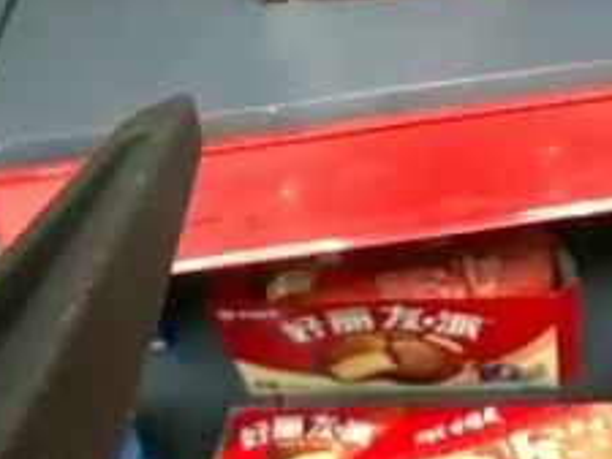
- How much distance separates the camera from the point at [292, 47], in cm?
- 30 centimetres.
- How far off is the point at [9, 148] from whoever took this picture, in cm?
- 30 centimetres.
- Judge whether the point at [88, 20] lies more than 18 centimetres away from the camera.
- Yes.
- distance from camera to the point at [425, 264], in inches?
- 23 inches.
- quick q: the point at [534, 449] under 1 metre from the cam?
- Yes.
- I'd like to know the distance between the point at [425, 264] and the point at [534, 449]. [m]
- 0.14 metres.
